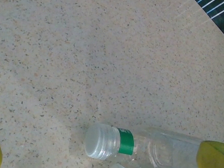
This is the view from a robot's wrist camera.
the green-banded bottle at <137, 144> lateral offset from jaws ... right by 0.046 metres
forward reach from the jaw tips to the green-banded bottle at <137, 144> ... 0.107 metres
